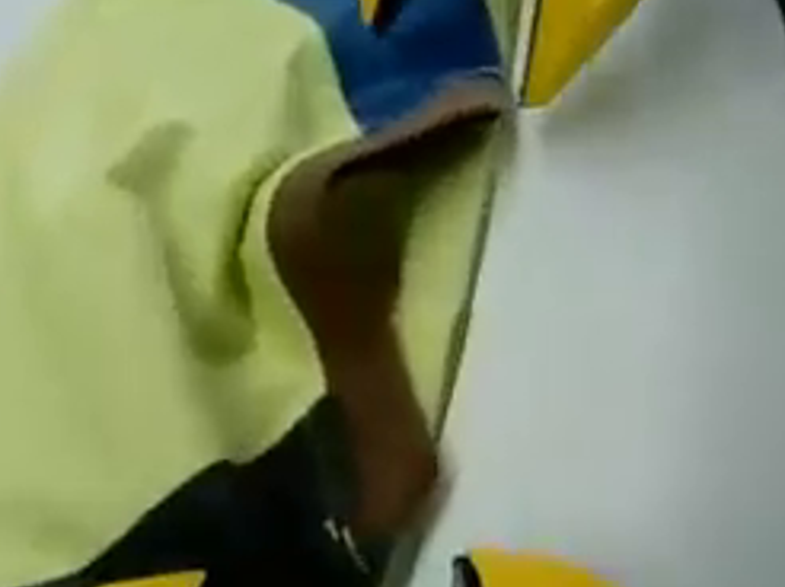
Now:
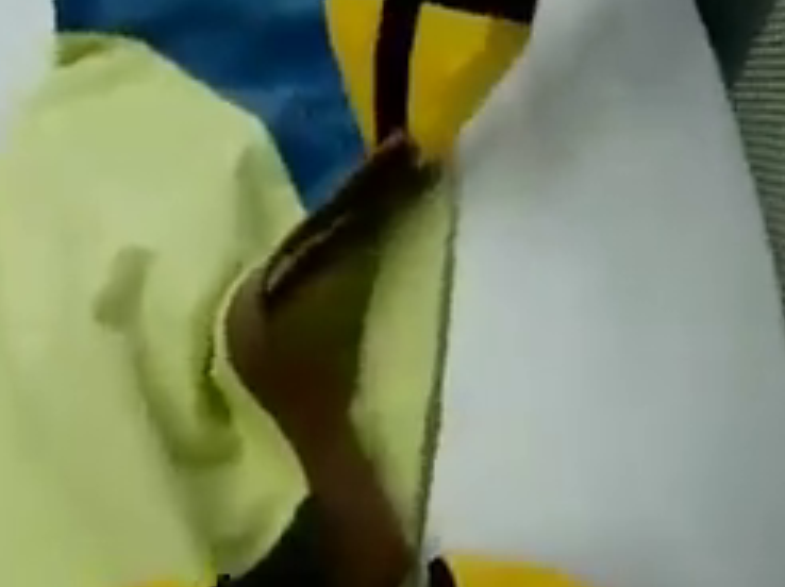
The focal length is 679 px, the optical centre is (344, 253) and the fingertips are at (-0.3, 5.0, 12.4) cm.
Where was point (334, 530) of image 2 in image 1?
[361, 436]
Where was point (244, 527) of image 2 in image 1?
[253, 417]
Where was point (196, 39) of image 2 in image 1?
out of view
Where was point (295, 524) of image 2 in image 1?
[307, 420]
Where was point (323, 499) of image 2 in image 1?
[342, 402]
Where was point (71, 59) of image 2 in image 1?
out of view
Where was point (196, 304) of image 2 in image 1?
[230, 190]
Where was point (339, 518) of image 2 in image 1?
[366, 424]
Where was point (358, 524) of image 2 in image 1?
[384, 434]
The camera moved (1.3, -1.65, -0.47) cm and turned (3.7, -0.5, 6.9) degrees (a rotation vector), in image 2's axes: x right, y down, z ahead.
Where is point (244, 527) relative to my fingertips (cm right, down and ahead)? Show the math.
Match in image 1: (253, 417)
Lens distortion: too large to triangulate
Depth by eye ~ 15.3 cm
Right of the camera ~ -2.4 cm
Down from the camera ~ 6.6 cm
From the fingertips = (right, down, depth) - fingertips = (-2.4, 6.6, 15.3) - (-0.3, 5.0, 12.4) = (-2.1, 1.6, 2.9) cm
Would closing now pinch that exact spot? no
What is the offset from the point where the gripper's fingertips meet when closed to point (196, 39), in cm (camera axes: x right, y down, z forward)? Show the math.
Match in image 1: out of view, so can't triangulate
Depth by eye ~ 27.1 cm
Right of the camera ~ -6.3 cm
Down from the camera ~ -9.0 cm
From the fingertips = (right, down, depth) - fingertips = (-6.3, -9.0, 27.1) - (-0.3, 5.0, 12.4) = (-6.0, -14.0, 14.7) cm
Would closing now pinch that exact spot? no
